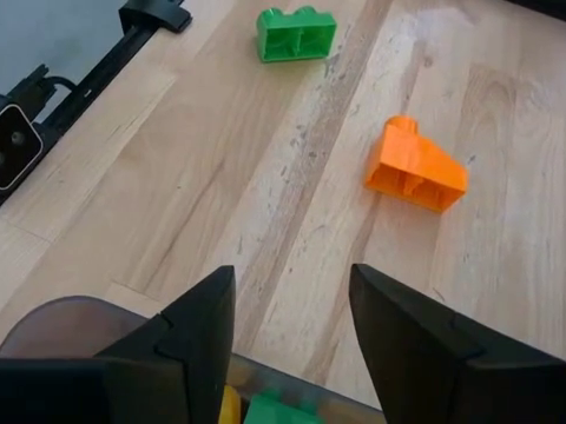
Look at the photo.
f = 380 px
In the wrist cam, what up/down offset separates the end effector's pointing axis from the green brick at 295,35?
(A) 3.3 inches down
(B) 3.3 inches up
(B)
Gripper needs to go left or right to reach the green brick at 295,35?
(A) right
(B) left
(A)
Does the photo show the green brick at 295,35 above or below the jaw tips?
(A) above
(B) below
(A)
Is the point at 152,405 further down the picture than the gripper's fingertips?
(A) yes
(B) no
(A)
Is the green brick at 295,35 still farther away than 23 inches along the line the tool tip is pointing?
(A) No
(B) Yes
(A)
